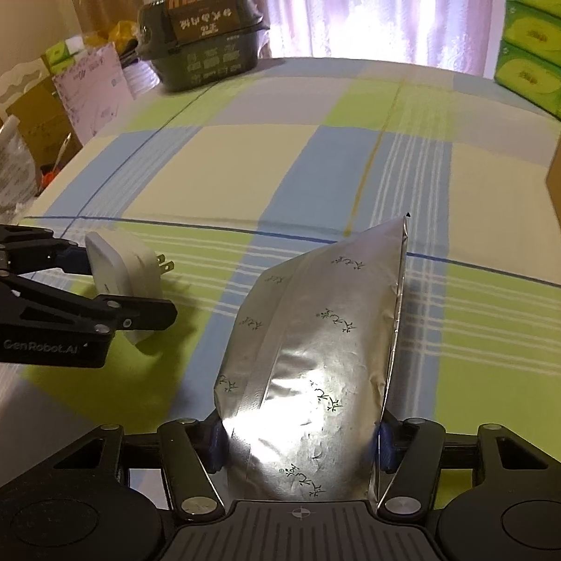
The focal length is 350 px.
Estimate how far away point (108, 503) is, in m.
0.052
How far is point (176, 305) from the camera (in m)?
0.233
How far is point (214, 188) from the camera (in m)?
0.299
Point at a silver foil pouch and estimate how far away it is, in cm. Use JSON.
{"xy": [302, 383], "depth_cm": 11.1}
